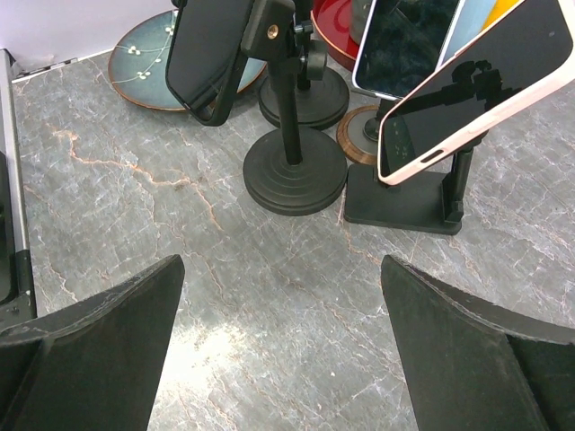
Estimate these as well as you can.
Operator: What's farther from the viewpoint: the spot at x=267, y=162 or the spot at x=117, y=387?
Robot: The spot at x=267, y=162 is more distant.
Operator: What's the z-distance of the spot at x=312, y=93 from the camera?
Robot: 42.1 centimeters from the camera.
Operator: The spot at x=560, y=204 is how far from the camera?
Robot: Estimated at 35.6 centimeters.
Operator: Tell me the distance from the camera to the spot at x=52, y=394.
Robot: I'd say 6.7 centimeters.
